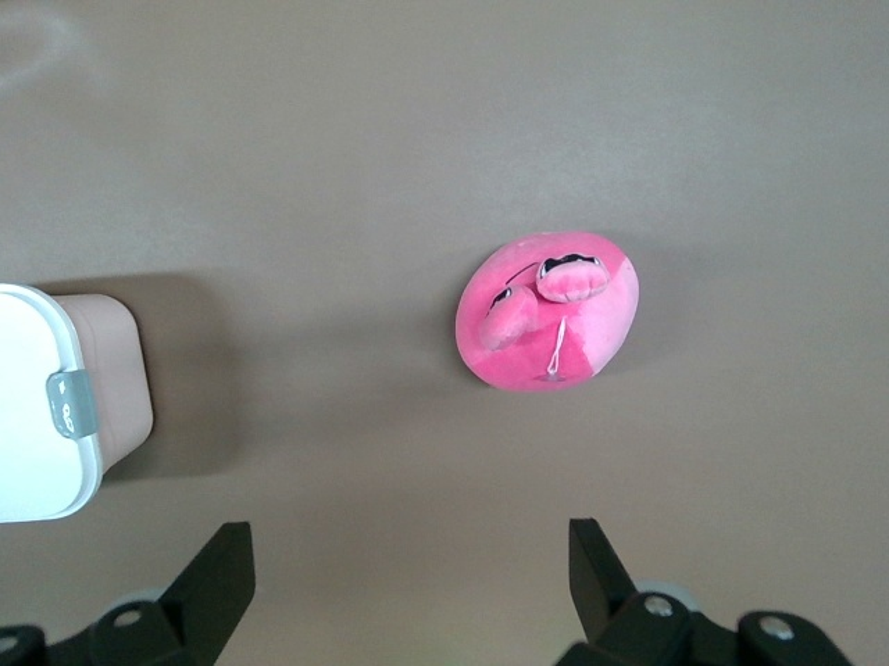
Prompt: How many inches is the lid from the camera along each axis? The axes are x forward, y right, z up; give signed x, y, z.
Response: [20.7, -15.4, -4.8]

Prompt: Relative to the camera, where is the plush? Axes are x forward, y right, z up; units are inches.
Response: [17.9, 3.3, 0.9]

